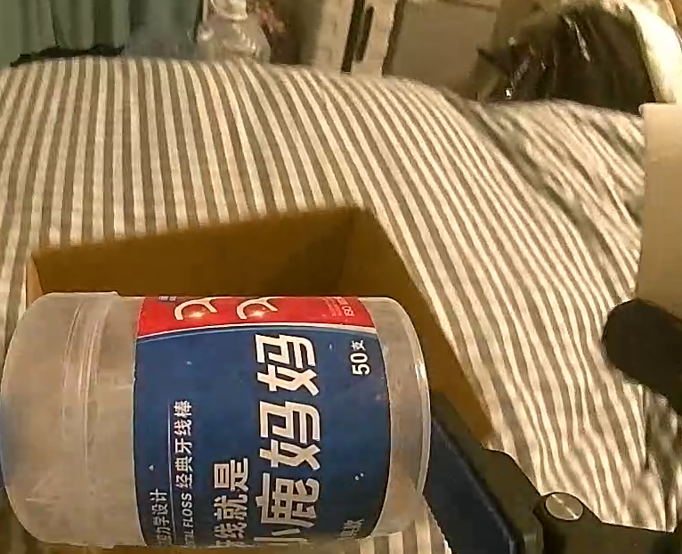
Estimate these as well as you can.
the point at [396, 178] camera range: 0.552 m
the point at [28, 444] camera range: 0.090 m
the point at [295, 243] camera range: 0.362 m
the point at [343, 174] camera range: 0.536 m
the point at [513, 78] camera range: 1.399 m
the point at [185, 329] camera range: 0.107 m
